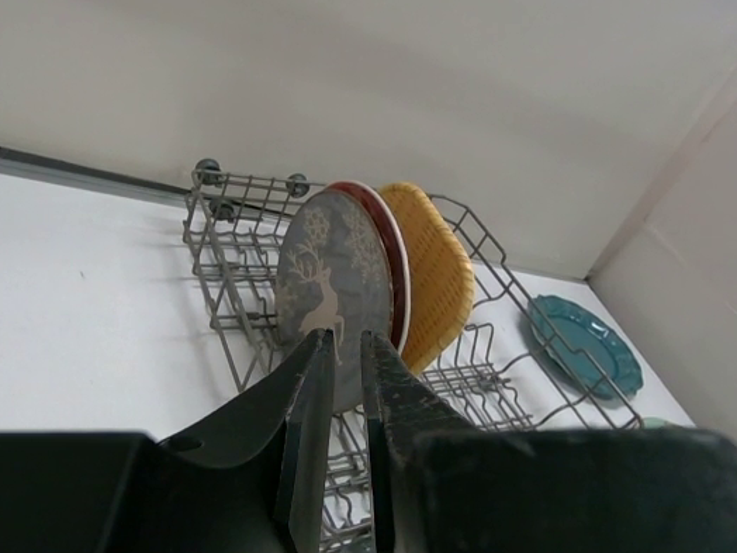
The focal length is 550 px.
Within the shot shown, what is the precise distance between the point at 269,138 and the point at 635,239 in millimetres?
714

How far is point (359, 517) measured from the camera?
0.485 metres

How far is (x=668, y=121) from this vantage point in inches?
35.75

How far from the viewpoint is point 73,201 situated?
0.638 m

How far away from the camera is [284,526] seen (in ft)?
0.238

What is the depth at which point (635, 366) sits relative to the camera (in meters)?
0.854

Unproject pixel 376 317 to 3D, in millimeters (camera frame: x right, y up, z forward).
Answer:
(6, -34, 462)

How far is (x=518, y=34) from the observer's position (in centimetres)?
73.7

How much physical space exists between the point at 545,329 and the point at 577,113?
33.8 cm

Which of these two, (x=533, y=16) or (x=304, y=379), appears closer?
(x=304, y=379)

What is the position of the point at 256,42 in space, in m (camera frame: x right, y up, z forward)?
(-0.133, 0.278, 0.653)

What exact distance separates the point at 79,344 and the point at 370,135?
464 millimetres

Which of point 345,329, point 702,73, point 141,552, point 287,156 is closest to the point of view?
point 141,552

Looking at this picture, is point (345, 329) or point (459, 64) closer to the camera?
point (345, 329)

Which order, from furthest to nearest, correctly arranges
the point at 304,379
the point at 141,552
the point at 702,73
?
the point at 702,73, the point at 304,379, the point at 141,552

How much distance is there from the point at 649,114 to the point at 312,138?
553 millimetres

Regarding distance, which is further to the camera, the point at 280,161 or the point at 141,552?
the point at 280,161

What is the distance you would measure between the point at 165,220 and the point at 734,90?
0.903 meters

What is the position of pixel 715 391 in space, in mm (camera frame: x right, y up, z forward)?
(552, -184, 869)

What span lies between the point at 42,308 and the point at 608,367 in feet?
2.495

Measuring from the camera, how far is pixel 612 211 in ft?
3.317

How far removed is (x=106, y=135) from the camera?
2.215 feet

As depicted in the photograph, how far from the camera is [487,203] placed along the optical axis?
91.4 cm
